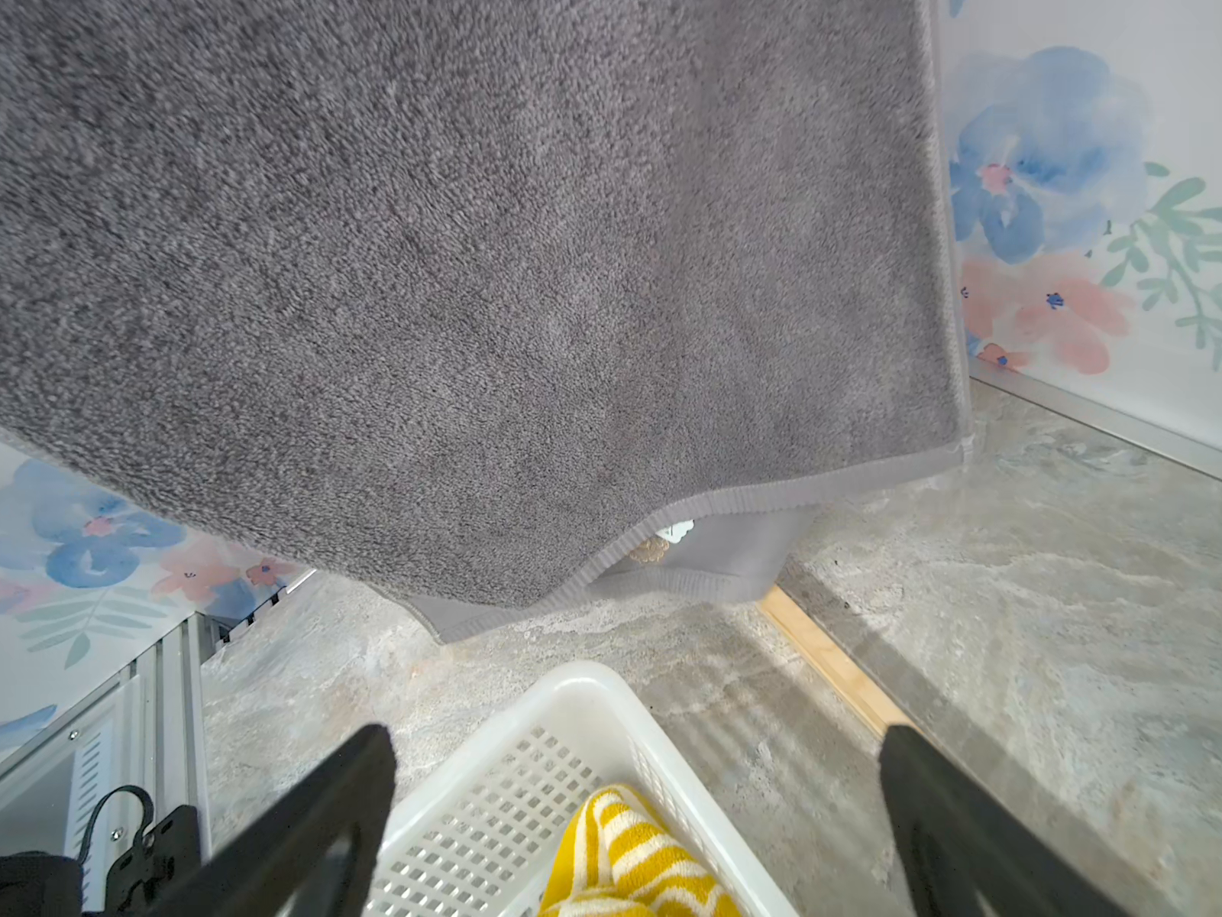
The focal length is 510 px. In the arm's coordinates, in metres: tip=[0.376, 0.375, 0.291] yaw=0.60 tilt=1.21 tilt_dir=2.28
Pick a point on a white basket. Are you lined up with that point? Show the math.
White basket: at (474, 832)
Where the gripper would land if it went straight down: (756, 862)
Offset right in the image ≈ -0.160 m
Offset up in the image ≈ 0.020 m
Image right, in the arm's axes = (cos(yaw), sin(yaw)) = (cos(0.60), sin(0.60)) = (0.825, 0.565)
Image up, in the arm's axes = (-sin(yaw), cos(yaw)) = (-0.565, 0.825)
Move = offset right · image right + offset up · image up = -0.160 · (0.825, 0.565) + 0.020 · (-0.565, 0.825) = (-0.143, -0.074) m
New position = tip + move = (0.376, 0.375) + (-0.143, -0.074) = (0.233, 0.301) m
Distance to move = √((-0.143)² + (-0.074)²) = 0.161 m
Lined up (within 0.02 m)? 0.161 ≥ 0.02, so no
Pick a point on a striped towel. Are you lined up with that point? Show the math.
Striped towel: at (622, 867)
Where the gripper would land if it went straight down: (756, 862)
Offset right in the image ≈ -0.072 m
Offset up in the image ≈ 0.003 m
Image right, in the arm's axes = (cos(yaw), sin(yaw)) = (cos(0.60), sin(0.60)) = (0.825, 0.565)
Image up, in the arm's axes = (-sin(yaw), cos(yaw)) = (-0.565, 0.825)
Move = offset right · image right + offset up · image up = -0.072 · (0.825, 0.565) + 0.003 · (-0.565, 0.825) = (-0.061, -0.038) m
New position = tip + move = (0.376, 0.375) + (-0.061, -0.038) = (0.315, 0.337) m
Distance to move = √((-0.061)² + (-0.038)²) = 0.072 m
Lined up (within 0.02 m)? 0.072 ≥ 0.02, so no
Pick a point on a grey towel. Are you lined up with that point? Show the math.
Grey towel: at (449, 291)
Where the gripper would land if it went straight down: (756, 862)
Offset right in the image ≈ -0.059 m
Offset up in the image ≈ 0.124 m
Image right, in the arm's axes = (cos(yaw), sin(yaw)) = (cos(0.60), sin(0.60)) = (0.825, 0.565)
Image up, in the arm's axes = (-sin(yaw), cos(yaw)) = (-0.565, 0.825)
Move = offset right · image right + offset up · image up = -0.059 · (0.825, 0.565) + 0.124 · (-0.565, 0.825) = (-0.119, 0.069) m
New position = tip + move = (0.376, 0.375) + (-0.119, 0.069) = (0.257, 0.444) m
Distance to move = √((-0.119)² + 0.069²) = 0.138 m
Lined up (within 0.02 m)? 0.138 ≥ 0.02, so no
